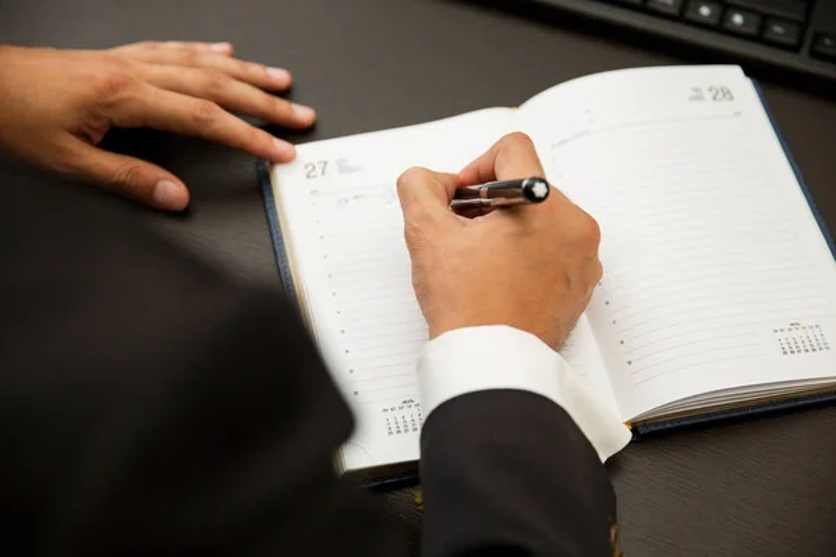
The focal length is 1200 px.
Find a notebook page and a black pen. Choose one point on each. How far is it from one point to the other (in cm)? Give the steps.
Notebook page: at (376, 270), depth: about 66.2 cm
Black pen: at (502, 194), depth: about 60.9 cm
Difference across the image: about 7.6 cm
Depth difference = 66.2 - 60.9 = 5.3 cm
Straight-line distance = sqrt(difference across the image^2 + depth difference^2) = sqrt(7.6^2 + 5.3^2) = 9.3 cm
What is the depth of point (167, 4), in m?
0.77
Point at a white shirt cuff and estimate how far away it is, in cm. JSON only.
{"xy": [516, 372], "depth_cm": 56.9}
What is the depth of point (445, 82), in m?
0.74
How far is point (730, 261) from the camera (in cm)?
65.8
